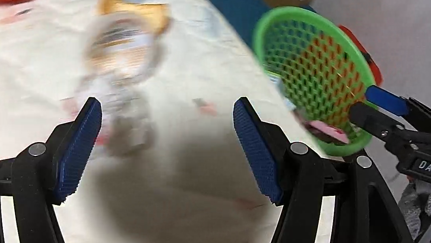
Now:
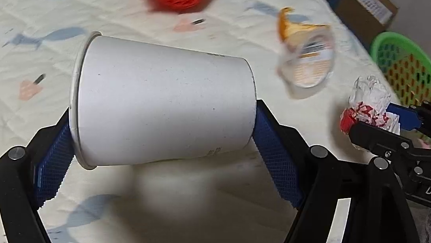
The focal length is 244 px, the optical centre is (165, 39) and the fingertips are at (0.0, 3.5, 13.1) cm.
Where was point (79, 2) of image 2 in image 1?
out of view
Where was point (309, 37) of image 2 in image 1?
[105, 24]
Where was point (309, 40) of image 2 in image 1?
[107, 27]
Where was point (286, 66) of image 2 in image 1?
[90, 57]
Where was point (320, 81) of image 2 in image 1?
[140, 71]
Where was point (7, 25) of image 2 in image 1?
out of view
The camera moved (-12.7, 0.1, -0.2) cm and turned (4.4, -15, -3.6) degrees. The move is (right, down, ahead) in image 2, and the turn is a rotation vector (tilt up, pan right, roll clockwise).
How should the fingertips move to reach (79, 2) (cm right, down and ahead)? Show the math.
In image 1: out of view, so can't triangulate
Estimated depth ~ 29.7 cm
Right of the camera ~ -11.1 cm
Down from the camera ~ -4.8 cm
From the fingertips = (right, down, depth) - fingertips = (-11.1, -4.8, 29.7) - (0.0, 3.5, 13.1) = (-11.1, -8.3, 16.6) cm
Between the fingers? no
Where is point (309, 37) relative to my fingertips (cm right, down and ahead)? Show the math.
In image 1: (105, 24)
Lens distortion: too large to triangulate
Estimated depth ~ 19.0 cm
Right of the camera ~ 12.8 cm
Down from the camera ~ -0.2 cm
From the fingertips = (right, down, depth) - fingertips = (12.8, -0.2, 19.0) - (0.0, 3.5, 13.1) = (12.8, -3.7, 5.9) cm
Between the fingers? no
